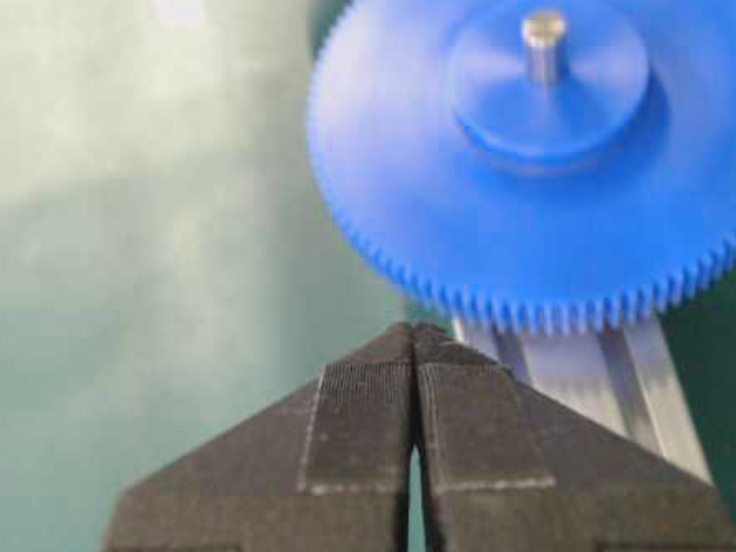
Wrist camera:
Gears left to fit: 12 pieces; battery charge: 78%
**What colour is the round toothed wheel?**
The toothed wheel is blue.

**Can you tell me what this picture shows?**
A dark gripper with its fingers nearly closed points towards a large blue gear on a metal pin, with a silvery metal rail beneath it and a greenish surface behind.

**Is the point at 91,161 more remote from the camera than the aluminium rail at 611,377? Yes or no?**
Yes.

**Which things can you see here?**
A gear, a metal pin, a metal rail and gripper fingers.

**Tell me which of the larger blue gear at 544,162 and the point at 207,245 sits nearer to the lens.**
The larger blue gear at 544,162.

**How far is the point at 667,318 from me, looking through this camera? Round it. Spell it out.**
Thirty-four centimetres.

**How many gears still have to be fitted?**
12 pieces

